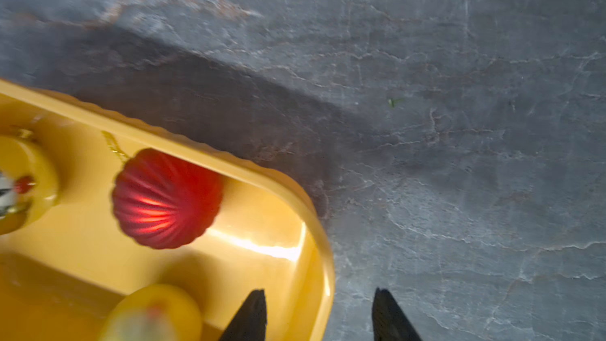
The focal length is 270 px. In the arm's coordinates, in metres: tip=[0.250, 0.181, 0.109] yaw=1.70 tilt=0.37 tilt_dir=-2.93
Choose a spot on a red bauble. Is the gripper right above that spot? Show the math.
Red bauble: at (167, 195)
Going straight down, the gripper lands at: (320, 268)
Offset right in the picture ≈ -0.081 m
Offset up in the picture ≈ 0.025 m
Picture right, in the arm's axes = (cos(yaw), sin(yaw)) = (cos(1.70), sin(1.70)) = (-0.129, 0.992)
Picture up, in the arm's axes = (-sin(yaw), cos(yaw)) = (-0.992, -0.129)
Move = offset right × picture right + offset up × picture up = -0.081 × (-0.129, 0.992) + 0.025 × (-0.992, -0.129) = (-0.014, -0.084) m
Goal = tip + move = (0.250, 0.181) + (-0.014, -0.084) = (0.236, 0.097) m
Length of the move = √((-0.014)² + (-0.084)²) = 0.085 m
Lined up (within 0.02 m)? 0.085 ≥ 0.02, so no
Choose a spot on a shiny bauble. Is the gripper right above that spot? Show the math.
Shiny bauble: at (150, 333)
Going straight down, the gripper lands at: (320, 268)
Offset right in the picture ≈ -0.097 m
Offset up in the picture ≈ -0.052 m
Picture right, in the arm's axes = (cos(yaw), sin(yaw)) = (cos(1.70), sin(1.70)) = (-0.129, 0.992)
Picture up, in the arm's axes = (-sin(yaw), cos(yaw)) = (-0.992, -0.129)
Move = offset right × picture right + offset up × picture up = -0.097 × (-0.129, 0.992) + (-0.052) × (-0.992, -0.129) = (0.064, -0.090) m
Goal = tip + move = (0.250, 0.181) + (0.064, -0.090) = (0.314, 0.091) m
Length of the move = √(0.064² + (-0.090)²) = 0.110 m
Lined up (within 0.02 m)? 0.110 ≥ 0.02, so no
